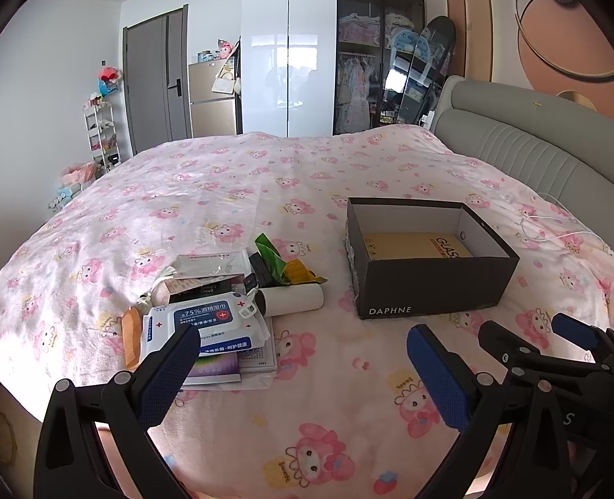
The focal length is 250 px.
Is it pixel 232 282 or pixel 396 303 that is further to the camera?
pixel 232 282

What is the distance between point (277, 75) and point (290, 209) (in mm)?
1685

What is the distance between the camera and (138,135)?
229.2 cm

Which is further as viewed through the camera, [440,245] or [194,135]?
[194,135]

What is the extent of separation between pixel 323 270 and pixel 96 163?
2.573 m

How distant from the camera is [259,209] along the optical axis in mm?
654

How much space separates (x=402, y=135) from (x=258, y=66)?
136.1cm

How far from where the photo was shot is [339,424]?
0.766 feet

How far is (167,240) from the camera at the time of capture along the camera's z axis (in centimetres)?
49.9

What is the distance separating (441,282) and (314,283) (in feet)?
0.684

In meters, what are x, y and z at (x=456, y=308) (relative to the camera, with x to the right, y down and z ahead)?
(0.268, 0.104, 0.379)

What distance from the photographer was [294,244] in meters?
0.534

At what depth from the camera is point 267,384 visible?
0.277m

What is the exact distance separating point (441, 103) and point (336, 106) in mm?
943

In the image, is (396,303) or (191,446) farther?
(396,303)

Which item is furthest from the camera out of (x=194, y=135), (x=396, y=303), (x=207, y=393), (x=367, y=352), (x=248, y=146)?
(x=194, y=135)

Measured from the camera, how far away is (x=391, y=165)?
3.195 ft

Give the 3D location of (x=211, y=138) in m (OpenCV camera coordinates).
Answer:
(-0.542, -0.635, 1.248)

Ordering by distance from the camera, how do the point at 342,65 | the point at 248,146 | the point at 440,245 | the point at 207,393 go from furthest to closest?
the point at 342,65
the point at 248,146
the point at 440,245
the point at 207,393

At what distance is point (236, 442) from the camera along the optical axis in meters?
0.204

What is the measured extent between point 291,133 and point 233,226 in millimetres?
1704

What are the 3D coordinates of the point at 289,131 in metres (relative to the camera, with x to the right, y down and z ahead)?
(-0.143, -1.025, 1.979)

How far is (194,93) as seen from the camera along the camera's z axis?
1.747m
